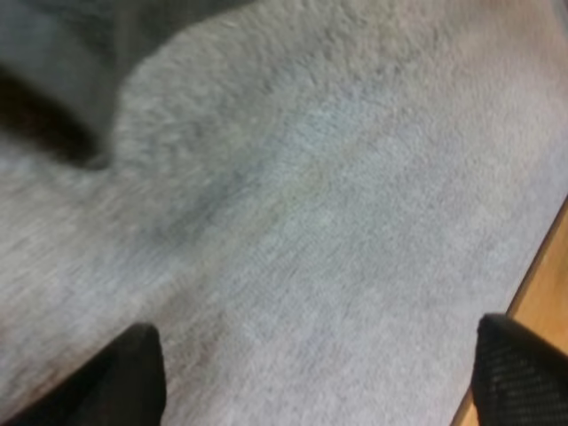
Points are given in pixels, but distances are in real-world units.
The Euclidean distance from point (461, 171) to point (175, 256) measures 17 centimeters.
Measured from the camera, point (175, 256) is 17 centimeters away.
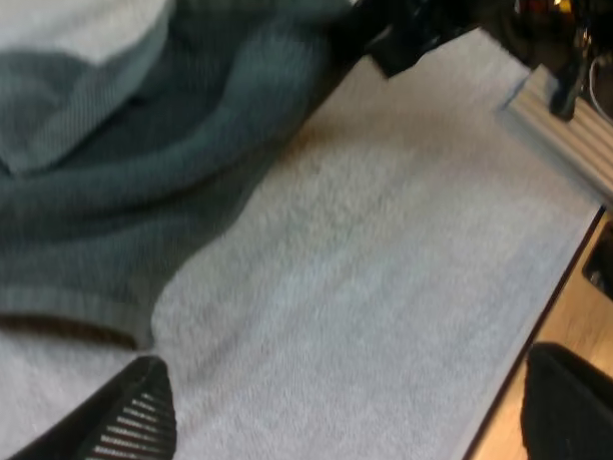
The Euclidean distance from point (467, 129) to point (234, 335) measures 28 centimeters.
Measured from the camera, point (148, 421) is 9 centimeters away.
